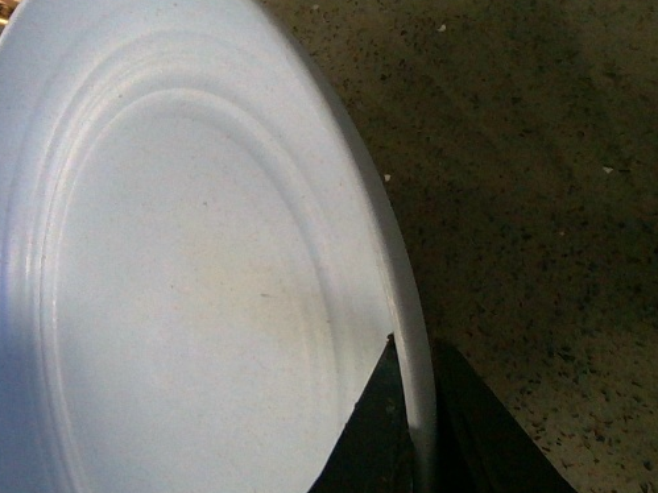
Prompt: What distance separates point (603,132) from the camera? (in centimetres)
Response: Somewhere near 16.3 cm.

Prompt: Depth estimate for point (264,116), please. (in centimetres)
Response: 13.1 cm or so.

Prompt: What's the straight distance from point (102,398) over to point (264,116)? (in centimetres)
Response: 12.3 cm or so.

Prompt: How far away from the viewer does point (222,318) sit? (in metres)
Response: It's roughly 0.148 m from the lens.

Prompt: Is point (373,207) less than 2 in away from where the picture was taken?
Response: no

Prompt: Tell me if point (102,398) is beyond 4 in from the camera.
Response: yes

